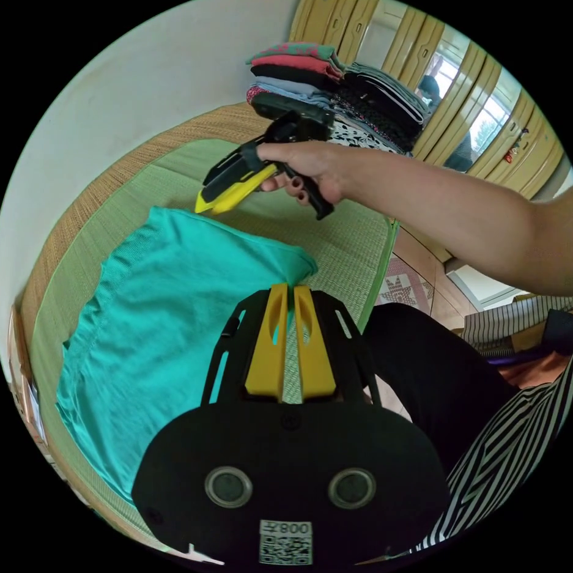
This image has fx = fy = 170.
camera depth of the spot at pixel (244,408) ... 49 mm.
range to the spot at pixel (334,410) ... 48 mm.
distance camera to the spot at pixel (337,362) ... 70 mm.
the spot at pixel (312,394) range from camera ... 60 mm.
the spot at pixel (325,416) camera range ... 46 mm.
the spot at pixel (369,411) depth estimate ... 46 mm.
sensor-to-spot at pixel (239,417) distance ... 46 mm.
